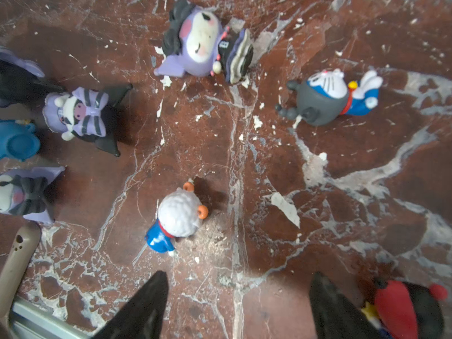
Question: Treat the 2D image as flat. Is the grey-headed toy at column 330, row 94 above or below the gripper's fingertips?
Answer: Above

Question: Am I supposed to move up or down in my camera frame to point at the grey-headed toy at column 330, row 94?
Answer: up

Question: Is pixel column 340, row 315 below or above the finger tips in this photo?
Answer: Below

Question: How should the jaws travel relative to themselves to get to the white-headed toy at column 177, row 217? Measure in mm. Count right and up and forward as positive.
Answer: [-37, 6, 38]

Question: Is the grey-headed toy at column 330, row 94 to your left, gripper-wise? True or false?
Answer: False

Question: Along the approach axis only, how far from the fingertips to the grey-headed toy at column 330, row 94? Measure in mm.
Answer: 49

